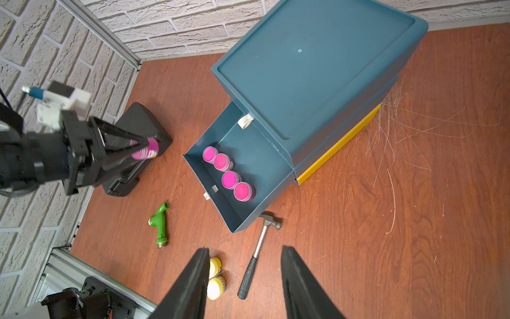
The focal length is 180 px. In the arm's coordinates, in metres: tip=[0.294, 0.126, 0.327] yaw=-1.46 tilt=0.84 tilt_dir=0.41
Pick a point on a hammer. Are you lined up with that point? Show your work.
Hammer: pixel (270, 222)
Spot straight below the gripper: (292, 232)
Offset right in the image ≈ -0.045 m
Offset up in the image ≈ 0.018 m
Image right, in the arm's axes = (cos(yaw), sin(yaw)) = (cos(-1.46), sin(-1.46)) = (0.111, -0.994)
Image up, in the arm's axes = (-sin(yaw), cos(yaw)) = (0.994, 0.111)
Move = offset right × image right + offset up × image up = -0.045 × (0.111, -0.994) + 0.018 × (0.994, 0.111) = (0.013, 0.047) m
Target = tip + move = (0.294, 0.126) + (0.013, 0.047) = (0.307, 0.173) m
Distance to move = √(0.013² + 0.047²) = 0.049 m
Lined up (within 0.02 m)? 0.049 ≥ 0.02, so no
